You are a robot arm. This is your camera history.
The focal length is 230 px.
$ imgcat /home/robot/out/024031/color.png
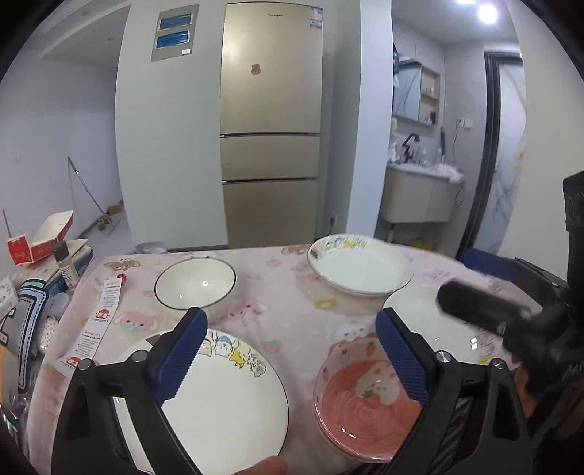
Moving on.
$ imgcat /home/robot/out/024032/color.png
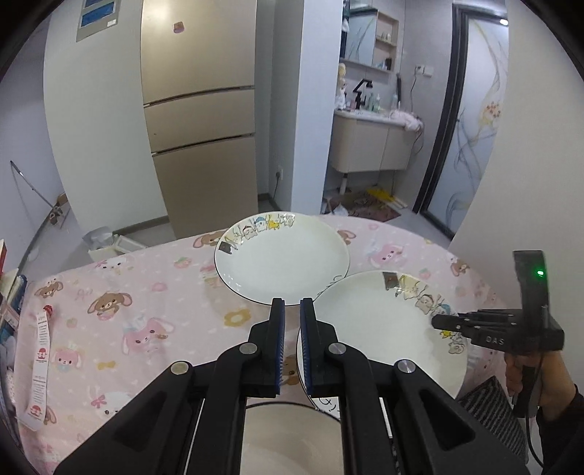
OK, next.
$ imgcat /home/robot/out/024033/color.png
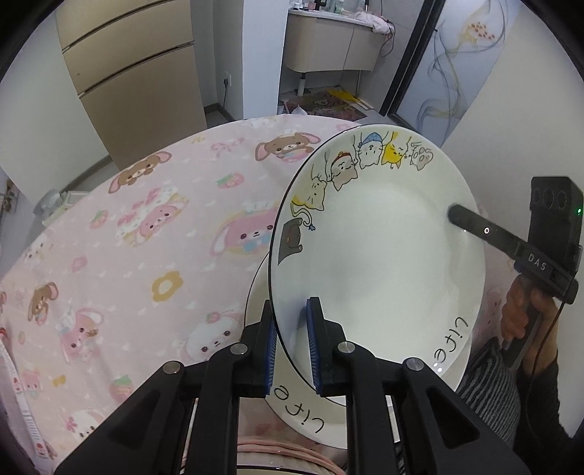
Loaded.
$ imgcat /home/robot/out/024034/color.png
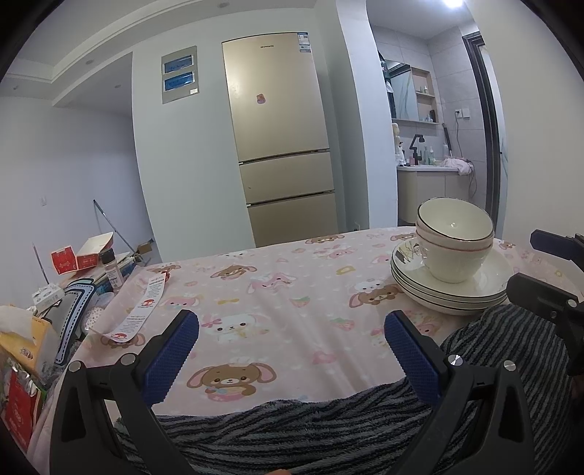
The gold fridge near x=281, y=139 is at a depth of 114.7 cm.
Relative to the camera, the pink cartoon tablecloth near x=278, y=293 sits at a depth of 35.1 cm.
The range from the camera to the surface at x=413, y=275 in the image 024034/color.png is 28.9 cm.
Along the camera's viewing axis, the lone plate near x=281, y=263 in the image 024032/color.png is 36.0 cm out.
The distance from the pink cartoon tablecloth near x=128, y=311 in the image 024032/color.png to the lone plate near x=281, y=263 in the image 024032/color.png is 26.0 cm.
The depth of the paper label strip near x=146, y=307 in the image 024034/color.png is 34.9 cm.
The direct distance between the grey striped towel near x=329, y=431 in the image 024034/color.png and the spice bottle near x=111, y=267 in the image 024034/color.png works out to 52.3 cm.
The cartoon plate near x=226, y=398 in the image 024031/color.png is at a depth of 19.6 cm.
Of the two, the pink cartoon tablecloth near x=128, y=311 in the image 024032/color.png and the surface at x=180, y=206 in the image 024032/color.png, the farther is the surface at x=180, y=206 in the image 024032/color.png.
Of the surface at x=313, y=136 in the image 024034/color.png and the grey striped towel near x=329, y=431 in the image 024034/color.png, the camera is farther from the surface at x=313, y=136 in the image 024034/color.png.
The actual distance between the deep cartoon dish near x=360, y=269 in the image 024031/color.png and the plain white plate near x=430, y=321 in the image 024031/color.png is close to 18.1 cm.
